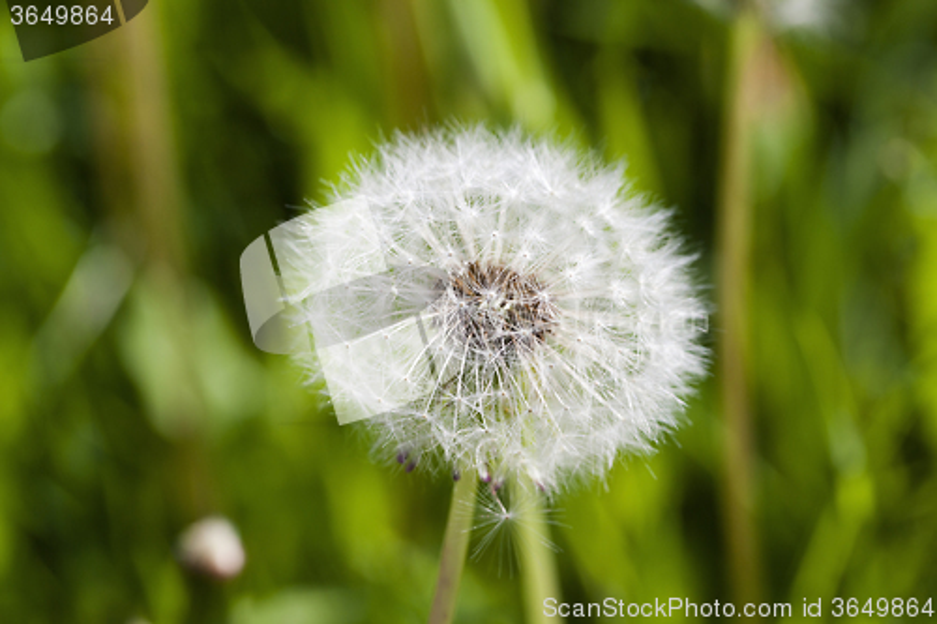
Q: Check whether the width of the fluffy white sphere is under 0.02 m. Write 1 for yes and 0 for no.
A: 0
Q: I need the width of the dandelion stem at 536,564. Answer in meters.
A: around 0.004 m
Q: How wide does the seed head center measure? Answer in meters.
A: around 0.013 m
